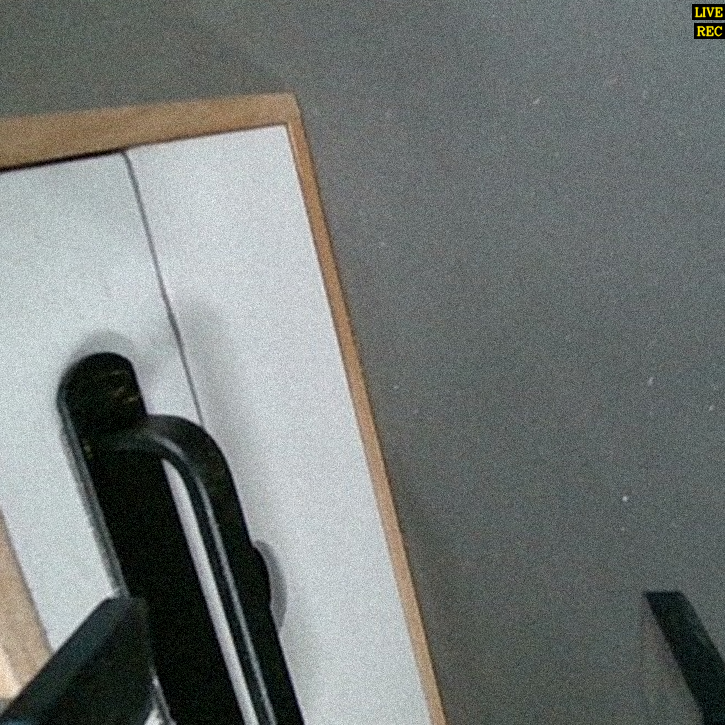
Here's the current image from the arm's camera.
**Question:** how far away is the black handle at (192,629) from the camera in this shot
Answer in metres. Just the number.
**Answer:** 0.254

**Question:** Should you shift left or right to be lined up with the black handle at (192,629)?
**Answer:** left

